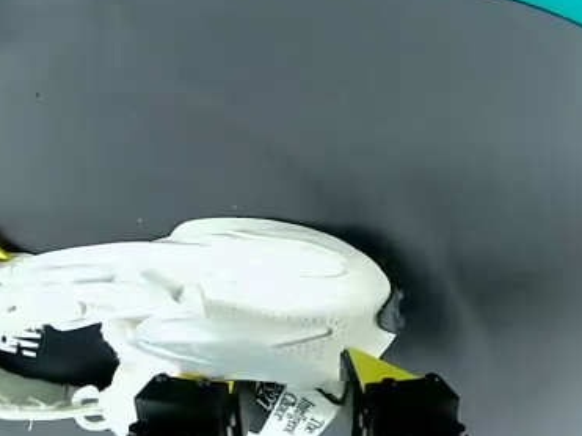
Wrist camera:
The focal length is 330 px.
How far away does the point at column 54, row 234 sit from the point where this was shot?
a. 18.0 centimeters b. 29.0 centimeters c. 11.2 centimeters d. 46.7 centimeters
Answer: a
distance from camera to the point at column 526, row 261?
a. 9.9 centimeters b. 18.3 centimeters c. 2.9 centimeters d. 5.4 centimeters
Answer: b
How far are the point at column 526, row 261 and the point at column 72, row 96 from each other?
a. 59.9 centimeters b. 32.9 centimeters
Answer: b
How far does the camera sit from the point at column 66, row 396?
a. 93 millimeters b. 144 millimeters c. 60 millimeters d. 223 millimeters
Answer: b
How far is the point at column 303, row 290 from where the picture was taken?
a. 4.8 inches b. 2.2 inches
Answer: a
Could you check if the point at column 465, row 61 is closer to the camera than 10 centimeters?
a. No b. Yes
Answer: a
